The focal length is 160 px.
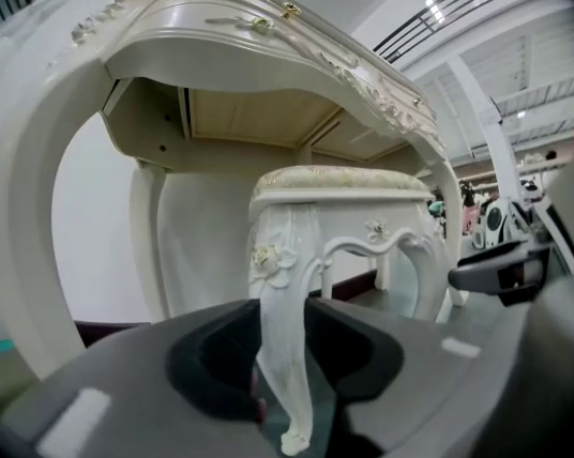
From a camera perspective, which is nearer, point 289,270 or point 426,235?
point 289,270

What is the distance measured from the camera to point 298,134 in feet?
1.347

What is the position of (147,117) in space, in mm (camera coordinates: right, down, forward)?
(-324, -258, 249)

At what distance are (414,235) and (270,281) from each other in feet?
0.629

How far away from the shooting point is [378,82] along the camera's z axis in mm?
242

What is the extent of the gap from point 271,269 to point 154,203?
426 millimetres

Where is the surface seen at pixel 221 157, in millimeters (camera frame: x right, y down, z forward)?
(-187, -203, 412)

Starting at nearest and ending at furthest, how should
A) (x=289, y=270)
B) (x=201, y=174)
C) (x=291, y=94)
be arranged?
1. (x=289, y=270)
2. (x=291, y=94)
3. (x=201, y=174)

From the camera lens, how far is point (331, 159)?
59.3 centimetres

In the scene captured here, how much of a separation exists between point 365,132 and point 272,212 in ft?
1.501

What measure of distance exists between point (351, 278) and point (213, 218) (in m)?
0.612

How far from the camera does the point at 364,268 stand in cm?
74.4

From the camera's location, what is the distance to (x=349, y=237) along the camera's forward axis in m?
0.156

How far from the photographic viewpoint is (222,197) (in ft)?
1.484

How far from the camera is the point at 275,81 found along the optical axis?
0.144 meters

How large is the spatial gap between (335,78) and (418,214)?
21.6 centimetres

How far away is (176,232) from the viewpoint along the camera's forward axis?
0.424 m

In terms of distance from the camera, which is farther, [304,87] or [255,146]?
[255,146]

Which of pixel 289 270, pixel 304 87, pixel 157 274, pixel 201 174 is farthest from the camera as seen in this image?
pixel 201 174

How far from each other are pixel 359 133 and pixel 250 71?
41.5 cm

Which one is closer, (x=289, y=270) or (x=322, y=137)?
(x=289, y=270)

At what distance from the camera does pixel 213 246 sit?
46.9cm

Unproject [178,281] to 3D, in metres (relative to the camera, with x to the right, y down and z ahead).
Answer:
(-0.331, 0.168, 0.428)
